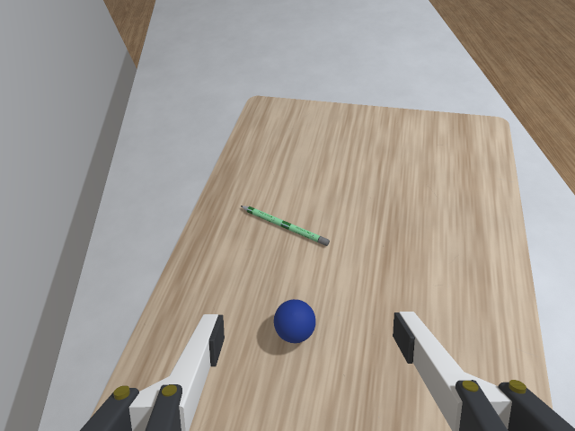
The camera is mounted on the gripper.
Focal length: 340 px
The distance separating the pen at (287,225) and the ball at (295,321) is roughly 13 cm.
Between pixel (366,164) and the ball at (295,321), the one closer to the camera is the ball at (295,321).
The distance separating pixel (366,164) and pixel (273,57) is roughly 31 cm.
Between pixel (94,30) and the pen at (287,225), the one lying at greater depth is pixel (94,30).
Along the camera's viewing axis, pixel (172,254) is 40 cm out.
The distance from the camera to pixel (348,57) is 60 cm.
